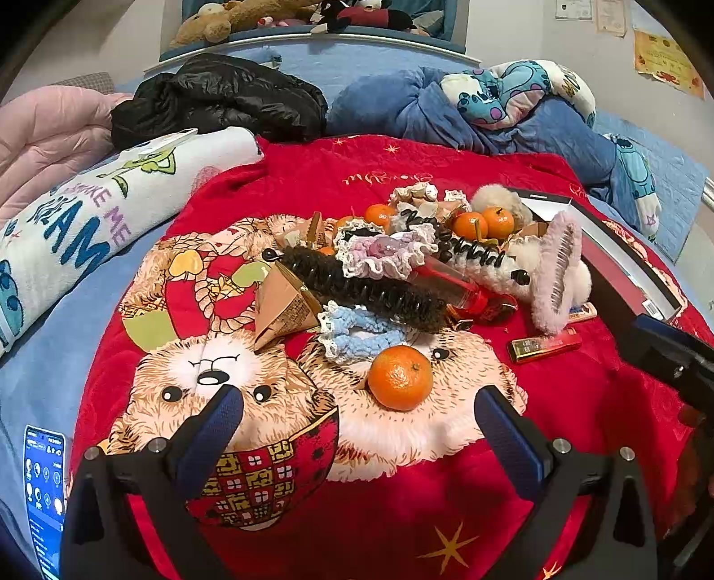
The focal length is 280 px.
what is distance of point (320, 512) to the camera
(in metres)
0.096 m
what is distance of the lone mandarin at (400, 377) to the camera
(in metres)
0.140 m
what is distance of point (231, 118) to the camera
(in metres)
0.484 m
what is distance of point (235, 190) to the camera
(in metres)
0.327 m
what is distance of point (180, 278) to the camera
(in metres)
0.189 m
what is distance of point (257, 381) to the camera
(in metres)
0.154 m
